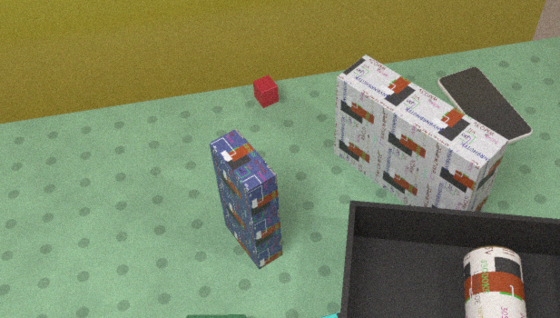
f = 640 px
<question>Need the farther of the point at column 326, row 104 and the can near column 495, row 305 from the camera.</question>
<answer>the point at column 326, row 104</answer>
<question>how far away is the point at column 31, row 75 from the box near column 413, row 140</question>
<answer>about 678 mm</answer>
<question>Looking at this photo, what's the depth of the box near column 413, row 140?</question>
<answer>about 791 mm</answer>
